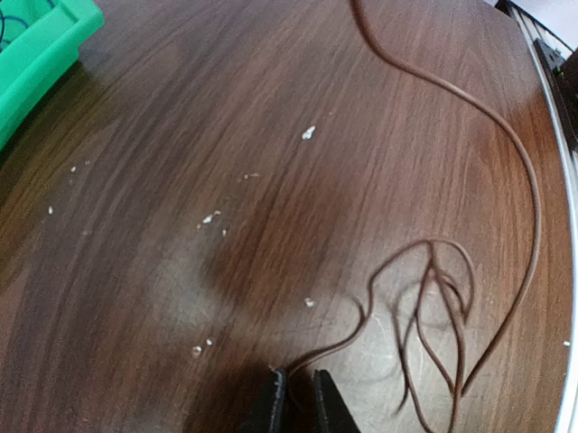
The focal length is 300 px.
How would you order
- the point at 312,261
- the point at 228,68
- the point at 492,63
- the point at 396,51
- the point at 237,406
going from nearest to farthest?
the point at 237,406 → the point at 312,261 → the point at 228,68 → the point at 396,51 → the point at 492,63

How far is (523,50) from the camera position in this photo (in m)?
0.236

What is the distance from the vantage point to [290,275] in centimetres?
11.1

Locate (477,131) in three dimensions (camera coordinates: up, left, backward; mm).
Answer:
(58, -111, -159)

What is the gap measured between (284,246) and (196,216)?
0.037 meters

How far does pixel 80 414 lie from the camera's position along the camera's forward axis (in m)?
0.078

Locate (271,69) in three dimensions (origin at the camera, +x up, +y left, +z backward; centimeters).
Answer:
(8.5, 1.4, -15.1)

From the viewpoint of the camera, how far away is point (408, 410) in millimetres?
97

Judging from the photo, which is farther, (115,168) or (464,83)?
(464,83)

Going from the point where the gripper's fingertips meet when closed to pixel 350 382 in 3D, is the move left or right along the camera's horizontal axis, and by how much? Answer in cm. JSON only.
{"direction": "right", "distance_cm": 1.8}

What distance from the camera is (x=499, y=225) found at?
0.135m

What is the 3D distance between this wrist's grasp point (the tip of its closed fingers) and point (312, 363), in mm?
9

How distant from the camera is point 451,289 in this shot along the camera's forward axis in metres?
0.118

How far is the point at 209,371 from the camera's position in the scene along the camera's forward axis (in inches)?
3.70

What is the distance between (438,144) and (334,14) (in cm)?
12.6

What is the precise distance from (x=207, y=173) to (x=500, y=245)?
5.69 inches

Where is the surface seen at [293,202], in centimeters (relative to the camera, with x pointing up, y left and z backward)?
(0.9, 0.1, -12.2)

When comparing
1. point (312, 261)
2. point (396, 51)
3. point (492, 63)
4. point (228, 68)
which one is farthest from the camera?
point (492, 63)

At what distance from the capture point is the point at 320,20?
0.179 metres

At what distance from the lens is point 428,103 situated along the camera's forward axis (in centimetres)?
16.0

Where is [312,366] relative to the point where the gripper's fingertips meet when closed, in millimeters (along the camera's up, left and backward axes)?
(3, -5, -6)

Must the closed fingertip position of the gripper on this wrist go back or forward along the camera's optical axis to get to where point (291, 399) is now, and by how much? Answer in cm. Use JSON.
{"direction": "back", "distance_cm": 2.1}

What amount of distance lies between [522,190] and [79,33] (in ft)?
0.870

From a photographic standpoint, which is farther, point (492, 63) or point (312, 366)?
point (492, 63)

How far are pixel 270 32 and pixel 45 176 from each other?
0.152 metres

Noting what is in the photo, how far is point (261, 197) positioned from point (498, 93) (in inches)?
7.90
